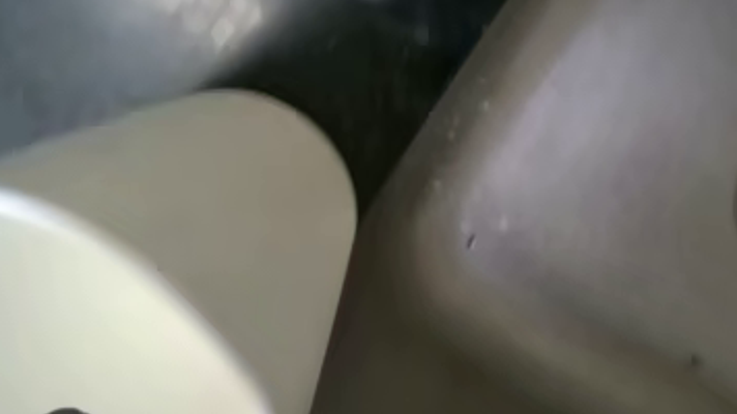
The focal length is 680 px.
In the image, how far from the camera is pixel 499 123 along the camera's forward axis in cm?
15.6

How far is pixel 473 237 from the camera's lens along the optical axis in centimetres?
17.2

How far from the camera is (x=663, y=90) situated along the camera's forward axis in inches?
5.68

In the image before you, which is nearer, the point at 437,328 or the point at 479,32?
the point at 479,32

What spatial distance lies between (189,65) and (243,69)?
0.01m

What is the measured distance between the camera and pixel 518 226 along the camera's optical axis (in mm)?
168

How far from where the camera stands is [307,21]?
0.15 meters

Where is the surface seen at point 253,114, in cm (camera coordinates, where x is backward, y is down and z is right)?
(-15.4, -2.0, -2.5)

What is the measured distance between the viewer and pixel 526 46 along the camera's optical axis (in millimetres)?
146

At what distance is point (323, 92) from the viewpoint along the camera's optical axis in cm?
16.2

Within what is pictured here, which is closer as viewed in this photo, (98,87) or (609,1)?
(609,1)

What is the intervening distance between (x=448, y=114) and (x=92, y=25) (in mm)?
87

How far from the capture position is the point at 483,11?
0.14 meters

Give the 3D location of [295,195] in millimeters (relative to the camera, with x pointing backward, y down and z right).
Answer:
(-138, -2, -14)

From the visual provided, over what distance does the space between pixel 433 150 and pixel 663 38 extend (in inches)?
2.24

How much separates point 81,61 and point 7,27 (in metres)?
0.02

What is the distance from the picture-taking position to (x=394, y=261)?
181 mm

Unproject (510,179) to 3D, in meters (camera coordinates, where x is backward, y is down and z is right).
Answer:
(-0.163, -0.007, 0.035)
